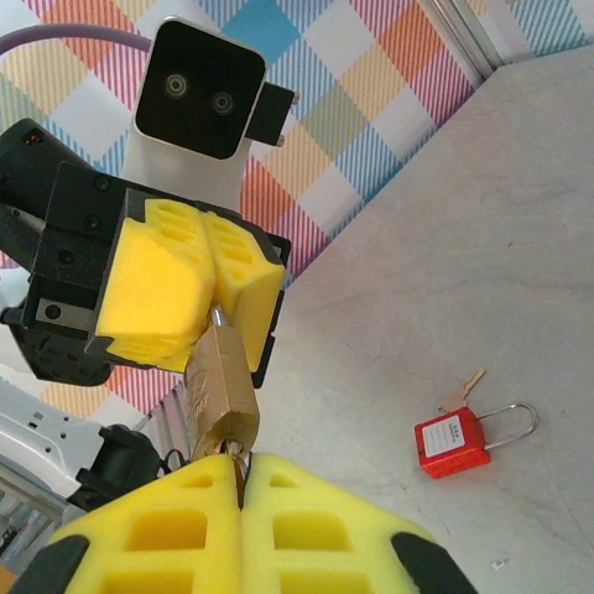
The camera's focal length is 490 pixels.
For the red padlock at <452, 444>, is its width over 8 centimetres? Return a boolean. false
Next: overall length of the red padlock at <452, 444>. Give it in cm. I'd guess 8.6 centimetres.
